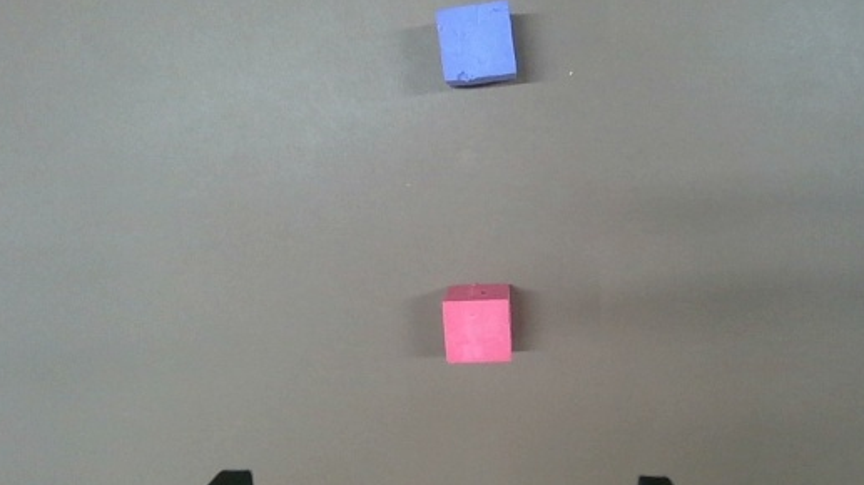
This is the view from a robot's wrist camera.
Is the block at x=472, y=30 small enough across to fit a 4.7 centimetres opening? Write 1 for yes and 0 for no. 0
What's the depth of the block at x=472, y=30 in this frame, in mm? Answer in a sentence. The camera sees the block at x=472, y=30 at a depth of 537 millimetres.
